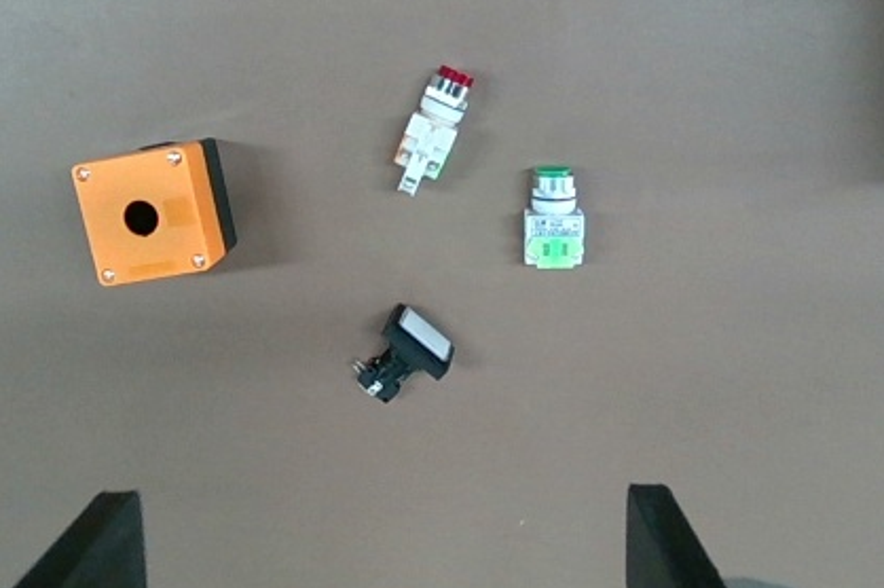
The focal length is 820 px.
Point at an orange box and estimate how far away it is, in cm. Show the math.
Location: (151, 204)
Endpoints: (85, 228), (226, 198)
Span in the image = √((226 − 85)² + (228 − 198)²) = 144 px
Real span ≈ 8.6 cm
Depth = focal length × real span / span in the image = 820 × 8.6 / 144 = 49.0 cm
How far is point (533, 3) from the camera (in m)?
0.530
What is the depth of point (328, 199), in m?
0.556
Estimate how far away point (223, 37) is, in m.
0.538
